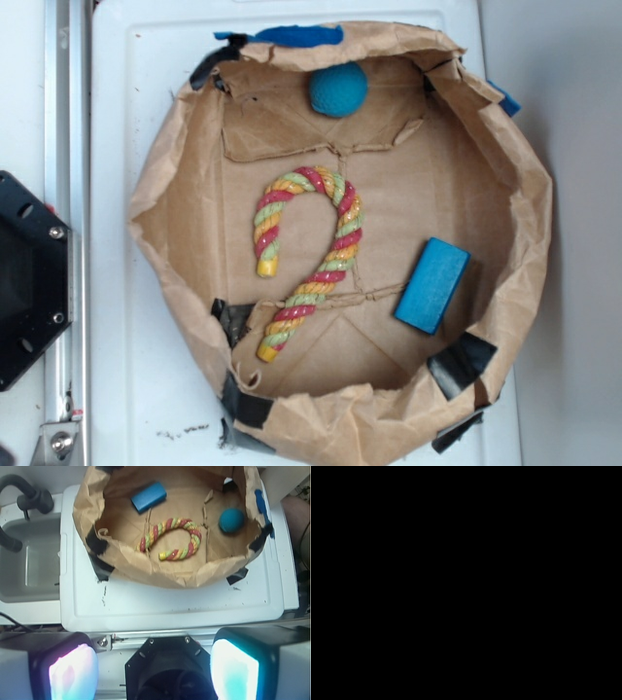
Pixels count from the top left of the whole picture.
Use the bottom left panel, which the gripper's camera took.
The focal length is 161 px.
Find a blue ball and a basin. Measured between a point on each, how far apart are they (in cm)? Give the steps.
Blue ball: pixel (231, 520), depth ~ 25.9 cm
Basin: pixel (31, 558), depth ~ 36.2 cm
Offset across the image ~ 41.6 cm
Depth offset = 36.2 - 25.9 = 10.3 cm
Straight-line distance = sqrt(offset across the image**2 + depth offset**2) = sqrt(41.6**2 + 10.3**2) = 42.9 cm
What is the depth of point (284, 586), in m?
0.277
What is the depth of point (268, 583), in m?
0.278
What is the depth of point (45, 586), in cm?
35.4
